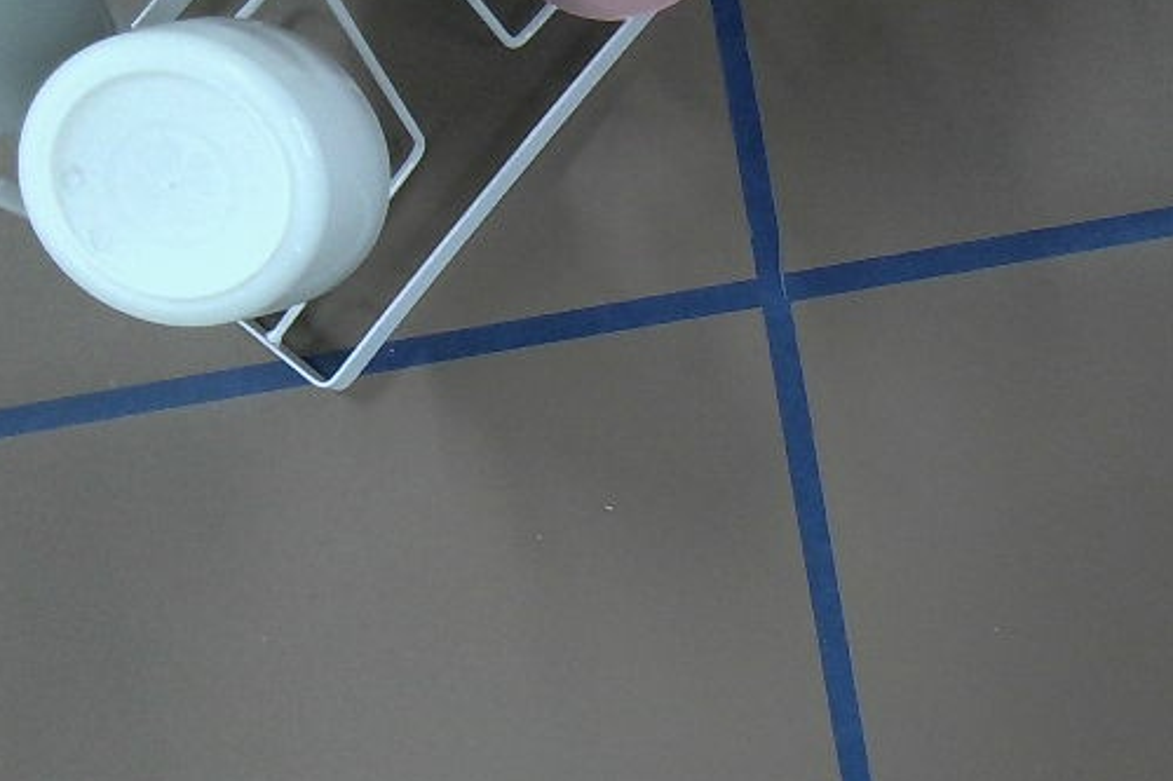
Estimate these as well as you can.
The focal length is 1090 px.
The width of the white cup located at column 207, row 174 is 0.057 m.
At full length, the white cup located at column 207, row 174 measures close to 0.082 m.
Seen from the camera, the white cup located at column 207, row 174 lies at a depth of 0.217 m.
